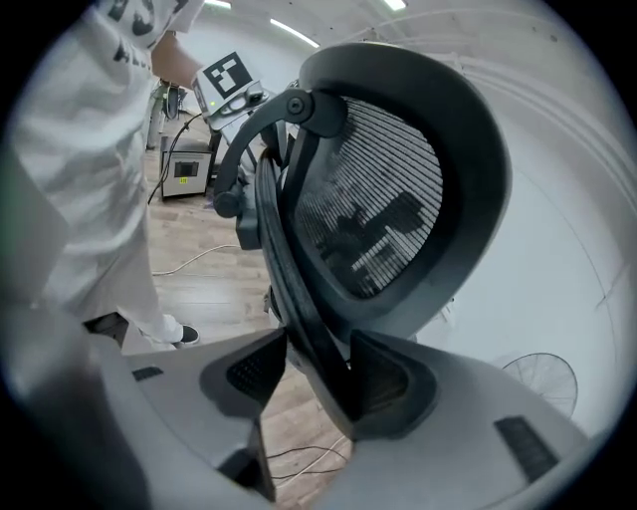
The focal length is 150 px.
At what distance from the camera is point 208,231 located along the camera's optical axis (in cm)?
111.7

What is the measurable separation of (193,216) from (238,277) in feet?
2.431

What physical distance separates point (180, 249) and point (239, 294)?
58.1 cm

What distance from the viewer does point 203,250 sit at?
1.002 meters

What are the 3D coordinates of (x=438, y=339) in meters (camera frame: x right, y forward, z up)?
(0.882, 0.853, -0.631)

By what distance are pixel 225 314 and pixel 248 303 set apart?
177 millimetres

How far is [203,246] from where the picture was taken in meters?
1.019

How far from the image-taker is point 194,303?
0.764m

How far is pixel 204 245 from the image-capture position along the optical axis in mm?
1030

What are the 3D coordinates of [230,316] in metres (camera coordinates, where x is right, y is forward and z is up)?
(-0.586, 0.855, -0.404)

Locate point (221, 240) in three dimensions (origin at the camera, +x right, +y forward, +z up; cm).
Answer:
(-84.6, 114.8, 12.0)

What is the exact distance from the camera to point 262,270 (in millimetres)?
1217

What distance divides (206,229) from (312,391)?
1.520m

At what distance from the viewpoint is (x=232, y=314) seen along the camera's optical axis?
87.1cm

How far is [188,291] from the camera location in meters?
0.781

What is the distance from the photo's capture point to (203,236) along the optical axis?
1065mm
